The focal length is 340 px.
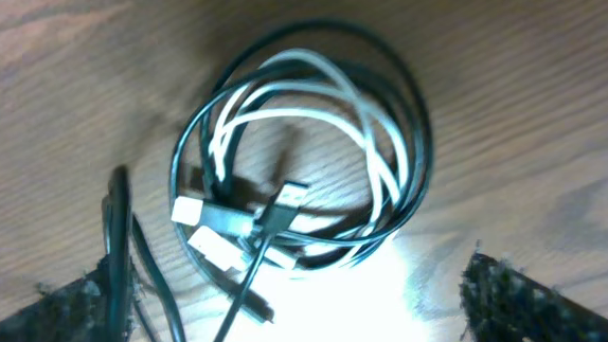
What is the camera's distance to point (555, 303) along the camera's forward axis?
2.57 inches

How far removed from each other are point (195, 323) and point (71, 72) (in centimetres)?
15.5

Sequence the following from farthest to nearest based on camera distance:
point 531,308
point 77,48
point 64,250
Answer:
point 64,250 > point 77,48 > point 531,308

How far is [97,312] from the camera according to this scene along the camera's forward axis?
8.2 cm

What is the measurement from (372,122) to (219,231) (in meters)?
0.095

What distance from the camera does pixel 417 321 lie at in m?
0.204

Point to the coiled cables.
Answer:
[372,150]

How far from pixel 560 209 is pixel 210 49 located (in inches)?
8.08

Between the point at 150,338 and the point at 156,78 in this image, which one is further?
the point at 150,338

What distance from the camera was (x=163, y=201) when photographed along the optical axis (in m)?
0.186

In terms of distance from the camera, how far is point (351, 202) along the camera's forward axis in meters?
0.188

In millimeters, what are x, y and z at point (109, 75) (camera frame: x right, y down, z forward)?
(-100, -49, 171)

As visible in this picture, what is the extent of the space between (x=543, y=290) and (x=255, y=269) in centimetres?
13.5

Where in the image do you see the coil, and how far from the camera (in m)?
[304,158], 0.182 m

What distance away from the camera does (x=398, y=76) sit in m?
0.174

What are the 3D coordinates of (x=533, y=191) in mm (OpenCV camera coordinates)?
(123, 11, 189)

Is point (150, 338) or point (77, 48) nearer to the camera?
point (77, 48)

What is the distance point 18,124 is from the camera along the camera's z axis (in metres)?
0.175

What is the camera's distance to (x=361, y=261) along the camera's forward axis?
7.49 inches
